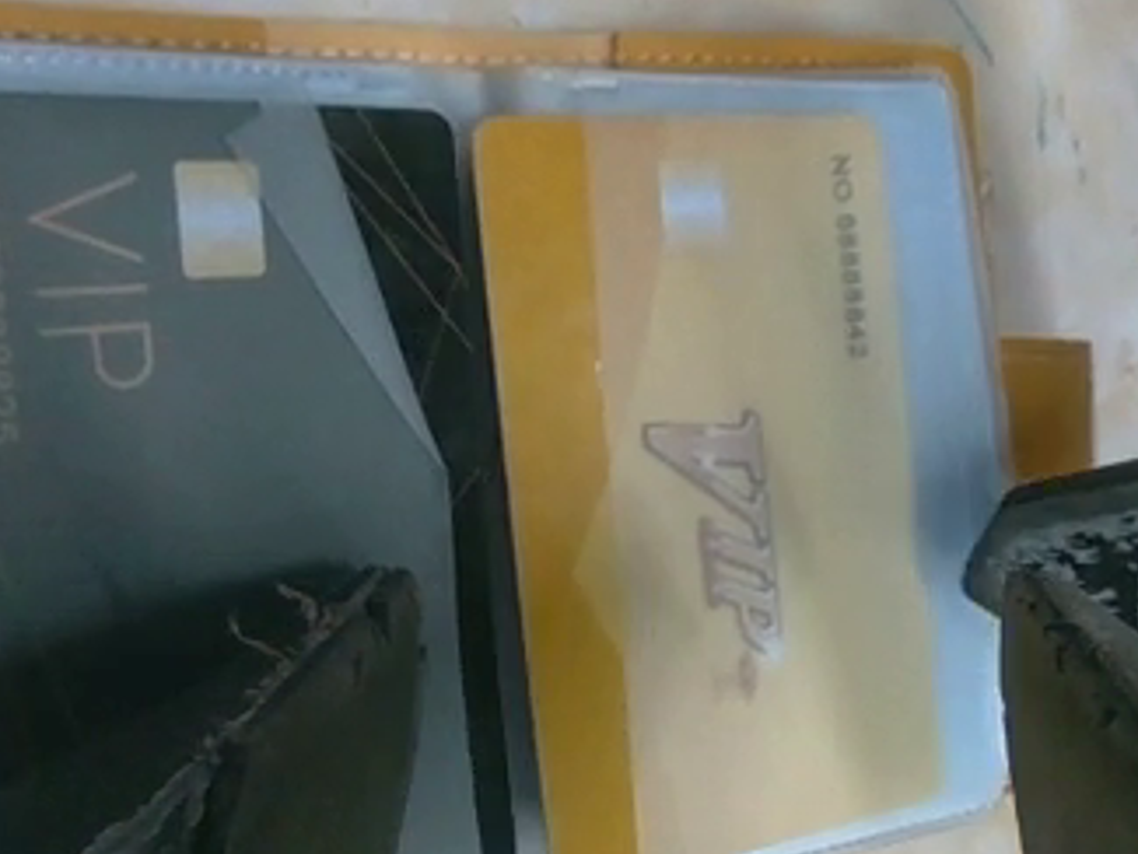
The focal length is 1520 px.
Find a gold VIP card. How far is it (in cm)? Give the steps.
Pixel: (705, 344)
Endpoints: (672, 116), (764, 852)
Apparent span = sqrt((764 - 672)^2 + (852 - 116)^2) = 742 px
Physical span: about 8.6 cm
Depth = focal length * physical span / apparent span = 1520 * 8.6 / 742 = 17.6 cm
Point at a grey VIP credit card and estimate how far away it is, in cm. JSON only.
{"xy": [180, 362], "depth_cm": 13.9}
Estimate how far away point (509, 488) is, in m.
0.162
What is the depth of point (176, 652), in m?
0.139
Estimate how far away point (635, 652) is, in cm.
16.9
